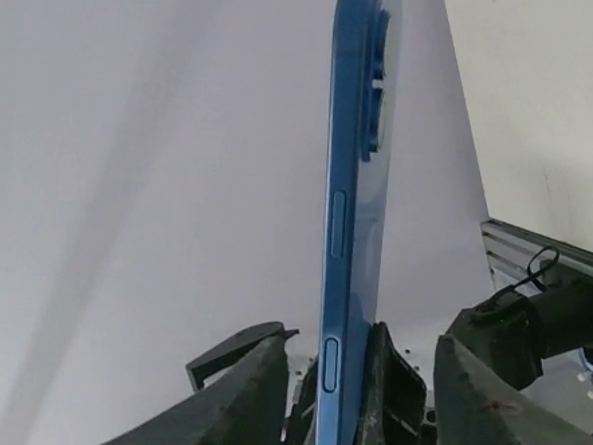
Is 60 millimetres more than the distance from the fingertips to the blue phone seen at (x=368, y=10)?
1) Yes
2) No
2
